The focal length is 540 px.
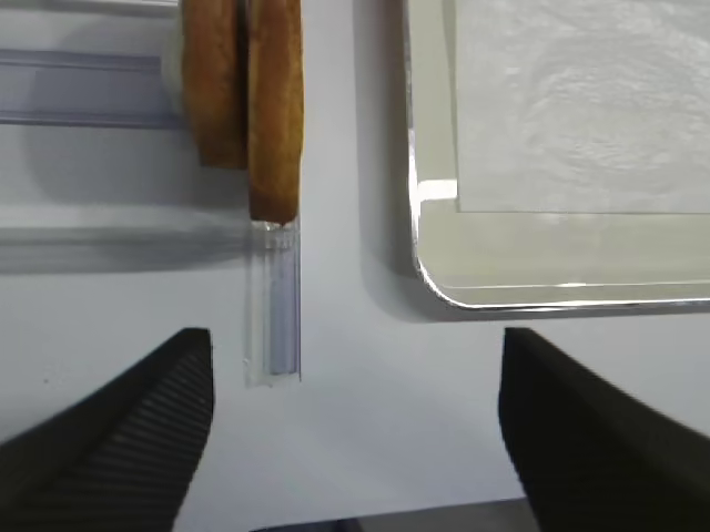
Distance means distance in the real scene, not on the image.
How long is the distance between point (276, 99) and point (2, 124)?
158mm

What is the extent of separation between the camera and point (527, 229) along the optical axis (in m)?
0.296

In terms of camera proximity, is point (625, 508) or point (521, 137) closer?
point (625, 508)

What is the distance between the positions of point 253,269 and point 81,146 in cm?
9.9

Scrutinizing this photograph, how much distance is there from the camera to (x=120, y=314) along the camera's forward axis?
0.837 ft

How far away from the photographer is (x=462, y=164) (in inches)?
11.52

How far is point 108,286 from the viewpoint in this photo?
255mm

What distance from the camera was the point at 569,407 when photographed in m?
0.087

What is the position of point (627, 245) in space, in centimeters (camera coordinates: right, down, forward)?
(15.2, 0.3, 30.6)

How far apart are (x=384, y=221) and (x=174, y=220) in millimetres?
104

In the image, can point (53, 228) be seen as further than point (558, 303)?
No

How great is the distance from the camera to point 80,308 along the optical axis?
252mm

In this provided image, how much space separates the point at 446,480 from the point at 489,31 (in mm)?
241

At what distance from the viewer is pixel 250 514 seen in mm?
258

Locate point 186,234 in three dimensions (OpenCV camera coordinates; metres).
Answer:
(-0.082, -0.003, 0.264)

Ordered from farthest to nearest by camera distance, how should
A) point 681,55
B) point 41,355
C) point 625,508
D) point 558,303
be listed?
point 681,55, point 558,303, point 41,355, point 625,508

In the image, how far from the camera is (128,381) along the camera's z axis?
0.091 m
